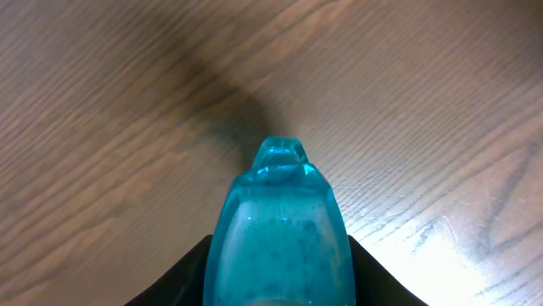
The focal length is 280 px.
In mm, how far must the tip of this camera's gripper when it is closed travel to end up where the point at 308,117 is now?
149

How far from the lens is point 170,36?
8.93 inches

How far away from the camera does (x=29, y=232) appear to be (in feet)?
0.802

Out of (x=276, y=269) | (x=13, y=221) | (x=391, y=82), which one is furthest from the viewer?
(x=13, y=221)

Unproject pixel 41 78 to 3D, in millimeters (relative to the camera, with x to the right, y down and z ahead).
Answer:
(-199, -64, 234)

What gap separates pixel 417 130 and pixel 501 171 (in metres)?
0.077

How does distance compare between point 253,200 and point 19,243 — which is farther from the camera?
point 19,243

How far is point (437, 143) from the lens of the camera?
224mm

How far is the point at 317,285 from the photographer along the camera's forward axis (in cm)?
6.0

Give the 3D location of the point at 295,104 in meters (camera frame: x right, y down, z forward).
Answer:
(0.018, -0.040, 0.226)

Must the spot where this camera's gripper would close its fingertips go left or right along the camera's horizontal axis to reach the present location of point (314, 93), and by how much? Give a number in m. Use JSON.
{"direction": "right", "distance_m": 0.034}

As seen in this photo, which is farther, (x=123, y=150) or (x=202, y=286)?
(x=123, y=150)

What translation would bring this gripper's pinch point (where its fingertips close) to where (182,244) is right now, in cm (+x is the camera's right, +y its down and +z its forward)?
(-7.8, 4.6, 14.4)

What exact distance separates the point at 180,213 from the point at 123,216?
0.051 m

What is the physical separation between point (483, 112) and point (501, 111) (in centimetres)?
1.4

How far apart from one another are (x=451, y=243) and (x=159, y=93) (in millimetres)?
275

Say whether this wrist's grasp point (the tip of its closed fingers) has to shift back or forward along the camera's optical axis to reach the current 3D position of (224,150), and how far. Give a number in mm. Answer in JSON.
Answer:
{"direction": "forward", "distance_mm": 136}

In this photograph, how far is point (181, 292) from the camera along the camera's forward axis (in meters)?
0.063

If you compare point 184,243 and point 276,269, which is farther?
point 184,243

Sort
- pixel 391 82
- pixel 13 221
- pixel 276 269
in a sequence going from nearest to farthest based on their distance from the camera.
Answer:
1. pixel 276 269
2. pixel 391 82
3. pixel 13 221

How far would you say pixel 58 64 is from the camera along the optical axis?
0.761 ft

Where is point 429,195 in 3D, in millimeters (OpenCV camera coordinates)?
(129, 35, 227)

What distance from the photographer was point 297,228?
6.3 cm

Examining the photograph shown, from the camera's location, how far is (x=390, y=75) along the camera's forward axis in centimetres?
22.1

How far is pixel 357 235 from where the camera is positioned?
232 mm

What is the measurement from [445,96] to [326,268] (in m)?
0.215

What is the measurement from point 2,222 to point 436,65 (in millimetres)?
398
